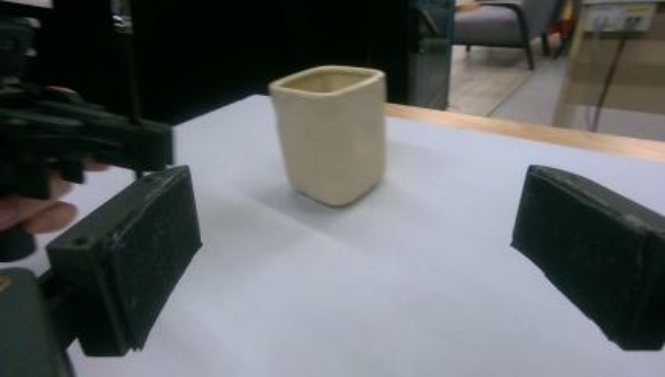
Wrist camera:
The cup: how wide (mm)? 95 mm.
